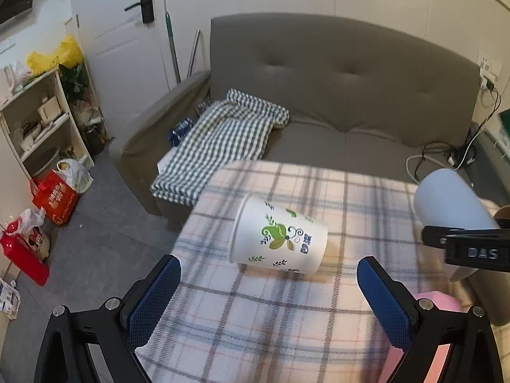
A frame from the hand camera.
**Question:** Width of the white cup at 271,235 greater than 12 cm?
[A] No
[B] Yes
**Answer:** A

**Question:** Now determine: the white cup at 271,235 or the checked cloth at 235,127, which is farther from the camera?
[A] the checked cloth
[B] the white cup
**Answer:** A

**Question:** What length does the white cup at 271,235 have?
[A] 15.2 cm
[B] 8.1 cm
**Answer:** B

